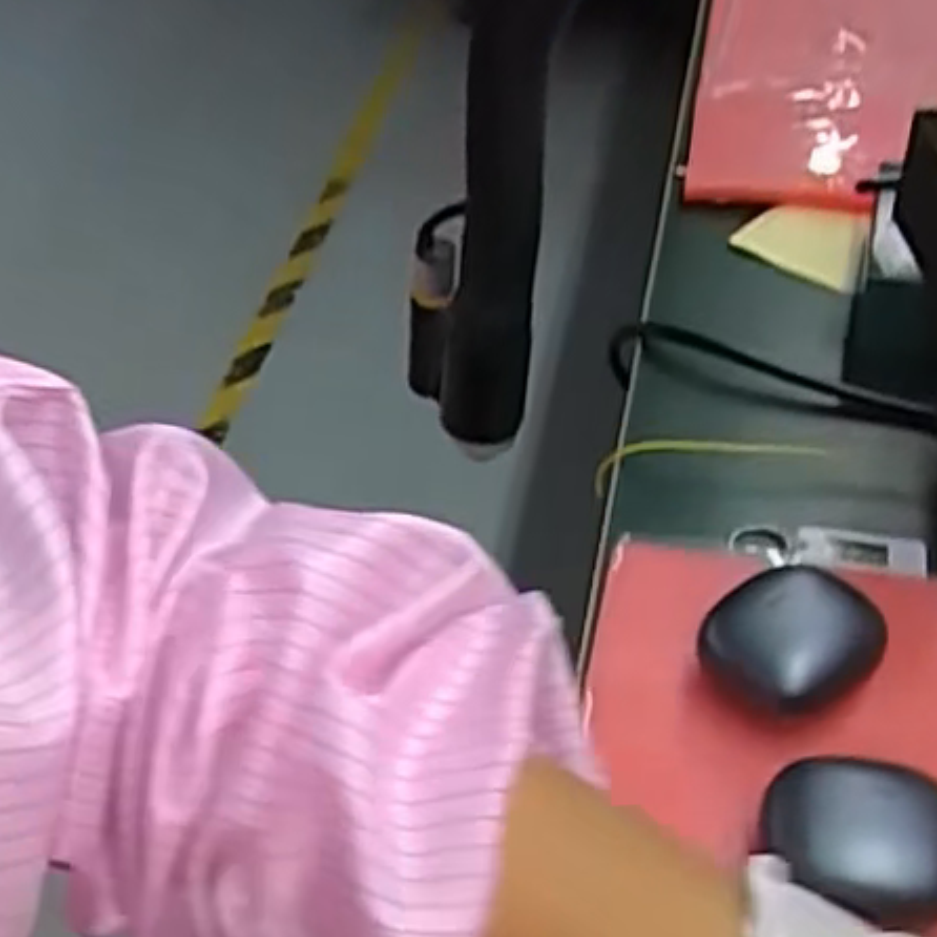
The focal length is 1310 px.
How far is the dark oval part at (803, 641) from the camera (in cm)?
42.2
